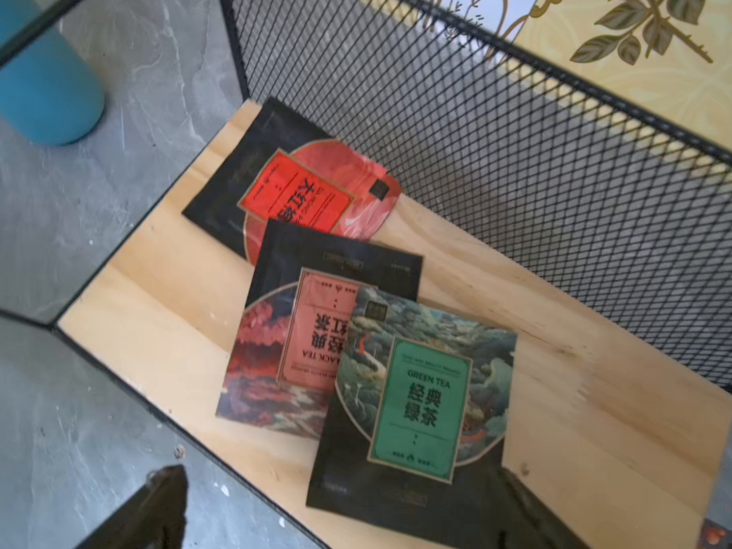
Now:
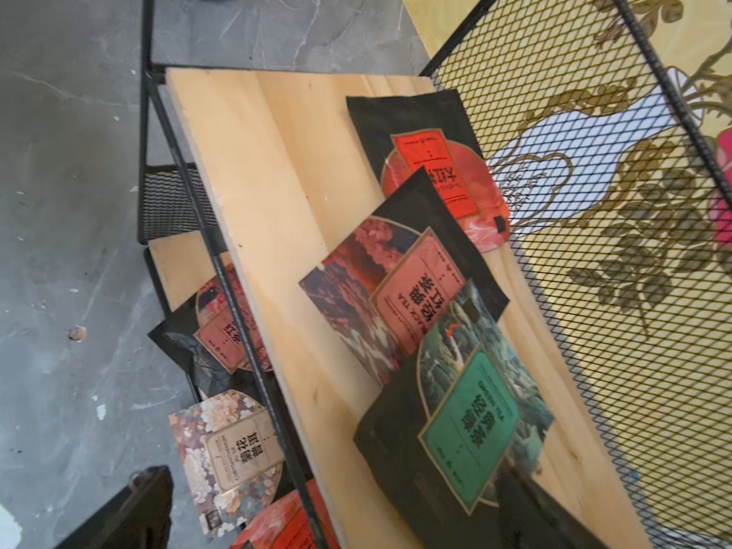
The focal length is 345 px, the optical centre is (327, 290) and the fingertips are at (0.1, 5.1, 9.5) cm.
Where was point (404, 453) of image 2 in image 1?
[363, 479]
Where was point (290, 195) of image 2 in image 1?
[183, 340]
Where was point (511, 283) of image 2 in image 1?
[421, 233]
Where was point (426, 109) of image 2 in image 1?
[254, 146]
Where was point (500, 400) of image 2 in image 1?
[438, 370]
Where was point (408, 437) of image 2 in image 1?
[359, 465]
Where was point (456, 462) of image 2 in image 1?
[417, 451]
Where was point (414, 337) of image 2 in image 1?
[333, 376]
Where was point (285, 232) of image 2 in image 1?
[193, 371]
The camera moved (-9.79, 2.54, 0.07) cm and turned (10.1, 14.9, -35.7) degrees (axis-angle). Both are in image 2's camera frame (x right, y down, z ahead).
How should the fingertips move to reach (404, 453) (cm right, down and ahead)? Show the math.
Same point in image 1: (363, 479)
Lens distortion: small
Corrected for the turn = (363, 479) rotated by (-10.1, -14.9, 35.7) degrees = (116, 530)
Parallax in x = 116 − 404 = -288 px
Pixels from centre = 116 − 327 = -211 px
Depth = (focal length × move right − pixels from centre × move ahead) / parallax = (345 × (-9.79) − (-211) × 0.07) / (-288) = (-3377.55 − (-14.77)) / (-288) = -3362.78 / (-288) = 11.7 cm
Right of the camera ≈ 2.6 cm
Down from the camera ≈ 5.2 cm
From the fingertips = (right, down, depth) − fingertips = (2.6, 5.2, 11.7) − (0.1, 5.1, 9.5) = (2.5, 0.1, 2.2) cm
Is that point where the fingertips would close? no
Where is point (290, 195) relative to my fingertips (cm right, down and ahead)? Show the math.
Same point in image 1: (183, 340)
Lens distortion: small
Corrected for the turn = (183, 340) rotated by (-10.1, -14.9, 35.7) degrees = (40, 270)
Parallax in x = 40 − 290 = -250 px
Pixels from centre = 40 − 327 = -287 px
Depth = (focal length × move right − pixels from centre × move ahead) / parallax = (345 × (-9.79) − (-287) × 0.07) / (-250) = (-3377.55 − (-20.09)) / (-250) = -3357.46 / (-250) = 13.4 cm
Right of the camera ≈ -1.5 cm
Down from the camera ≈ -3.4 cm
From the fingertips = (right, down, depth) − fingertips = (-1.5, -3.4, 13.4) − (0.1, 5.1, 9.5) = (-1.6, -8.5, 3.9) cm
Is that point where the fingertips would close? no
